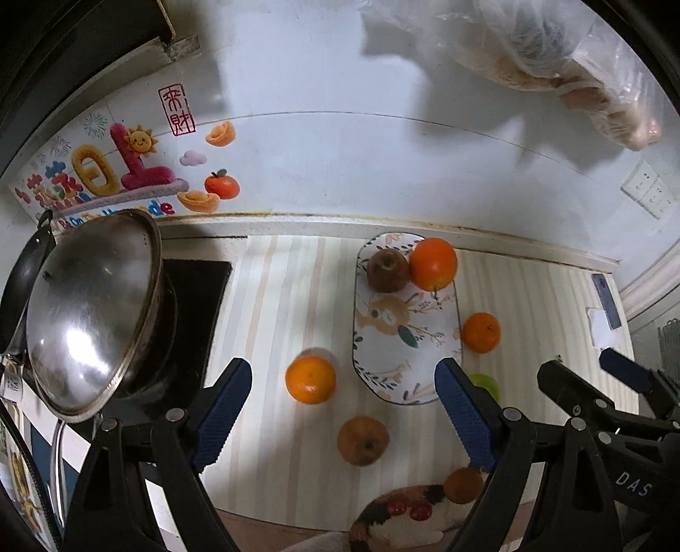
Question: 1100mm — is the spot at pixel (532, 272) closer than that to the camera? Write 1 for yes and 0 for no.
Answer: 1

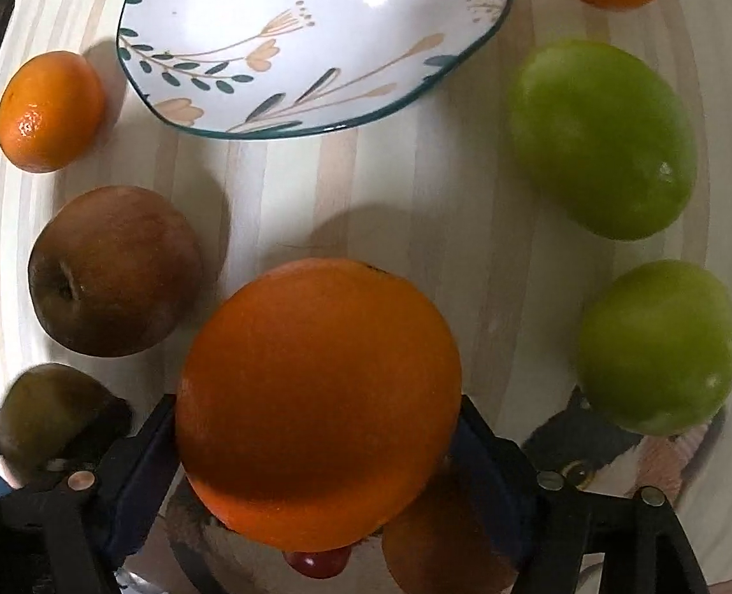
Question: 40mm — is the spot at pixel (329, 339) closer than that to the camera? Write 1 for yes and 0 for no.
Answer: 0

